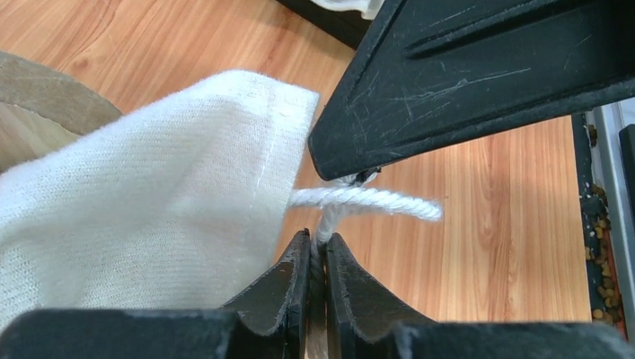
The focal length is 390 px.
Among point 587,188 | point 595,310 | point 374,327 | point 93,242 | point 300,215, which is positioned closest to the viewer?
point 374,327

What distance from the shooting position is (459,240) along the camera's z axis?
0.252 meters

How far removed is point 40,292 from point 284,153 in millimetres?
61

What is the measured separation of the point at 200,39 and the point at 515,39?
25.6 centimetres

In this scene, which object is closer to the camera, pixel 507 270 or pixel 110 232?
pixel 110 232

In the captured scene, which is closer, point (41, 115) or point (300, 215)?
point (41, 115)

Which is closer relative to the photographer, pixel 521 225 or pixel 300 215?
pixel 300 215

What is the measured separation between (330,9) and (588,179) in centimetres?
25.8

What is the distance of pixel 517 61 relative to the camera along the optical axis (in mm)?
88

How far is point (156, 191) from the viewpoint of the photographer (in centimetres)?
9.3

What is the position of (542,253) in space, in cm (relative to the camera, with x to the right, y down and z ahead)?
(15.3, 5.0, 25.9)

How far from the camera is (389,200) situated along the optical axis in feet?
0.347

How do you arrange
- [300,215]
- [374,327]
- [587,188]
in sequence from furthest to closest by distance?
[587,188]
[300,215]
[374,327]

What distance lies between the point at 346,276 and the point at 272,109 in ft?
0.154

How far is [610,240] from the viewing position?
0.298 m

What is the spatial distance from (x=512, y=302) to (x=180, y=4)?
1.052ft

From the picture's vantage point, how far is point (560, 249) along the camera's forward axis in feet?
0.865

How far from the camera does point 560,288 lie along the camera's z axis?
0.816 feet

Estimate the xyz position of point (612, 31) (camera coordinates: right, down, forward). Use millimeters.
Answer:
(64, -32, 83)

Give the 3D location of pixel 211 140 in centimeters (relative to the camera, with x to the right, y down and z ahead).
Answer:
(-2.6, -1.0, 9.7)

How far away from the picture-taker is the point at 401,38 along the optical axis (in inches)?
3.73

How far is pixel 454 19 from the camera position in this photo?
9.2 cm

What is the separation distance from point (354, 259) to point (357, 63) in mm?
54
